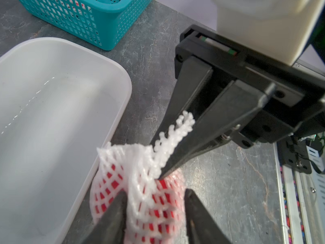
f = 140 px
[request] Which is at a greater distance from the camera, the spot at [24, 37] or the white tray at pixel [128, 90]?
A. the spot at [24, 37] B. the white tray at pixel [128, 90]
[reply] A
[request] Distance of the white tray at pixel [128, 90] relative to the spot at [67, 79]?
A. 241 mm B. 129 mm C. 69 mm
[reply] B
[request] depth from camera for the spot at [184, 79]
A. 428 mm B. 207 mm C. 100 mm
[reply] C
[request] Give me the depth of the spot at [67, 79].
A. 112 mm B. 231 mm C. 478 mm
[reply] B
[request] Where along the depth axis is the spot at [51, 166], counting from the camera?
A. 355 mm B. 181 mm C. 129 mm D. 253 mm
[reply] B
[request] What distance separates the spot at [217, 98] from the camera?
A. 53 mm B. 89 mm
[reply] B
[request] Depth reading at the spot at [212, 207]?
A. 228 mm B. 113 mm C. 56 mm D. 459 mm
[reply] A
[request] Checking: how far is the spot at [217, 98] from the spot at [212, 207]?
A. 351 mm B. 605 mm C. 204 mm D. 119 mm
[reply] C
